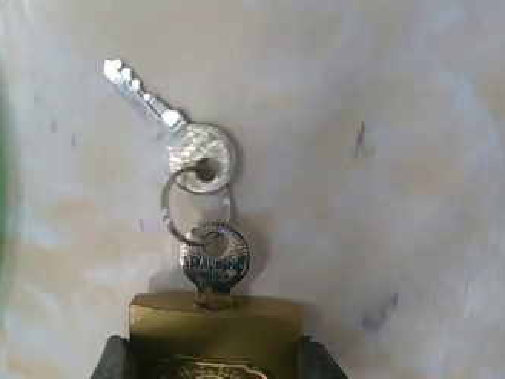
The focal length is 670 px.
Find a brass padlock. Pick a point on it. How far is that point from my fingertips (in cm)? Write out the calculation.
Where the fingertips would meet: at (237, 352), depth ~ 14.9 cm
Brass padlock: at (212, 339), depth ~ 14.2 cm
Ahead = object depth - fingertip depth = 14.2 - 14.9 = -0.7 cm
Right of the fingertips ~ -0.5 cm
Down from the fingertips ~ -0.4 cm
Distance = sqrt(ahead**2 + right**2 + down**2) = sqrt((-0.7)**2 + (-0.5)**2 + (-0.4)**2) = 0.9 cm
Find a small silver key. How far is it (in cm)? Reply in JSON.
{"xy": [198, 141], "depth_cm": 14.0}
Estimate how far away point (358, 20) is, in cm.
13.0
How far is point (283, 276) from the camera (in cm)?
14.7
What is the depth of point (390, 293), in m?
0.146
